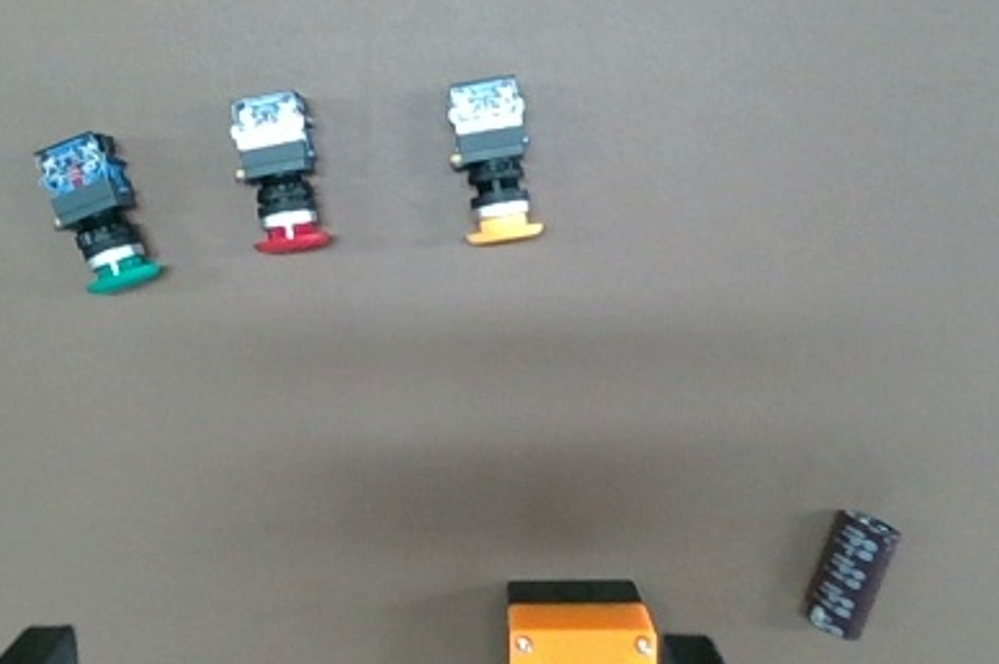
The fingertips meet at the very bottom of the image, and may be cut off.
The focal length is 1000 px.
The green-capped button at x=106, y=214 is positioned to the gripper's left.
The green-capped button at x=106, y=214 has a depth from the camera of 50.9cm.
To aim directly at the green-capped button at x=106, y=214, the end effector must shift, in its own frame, up.
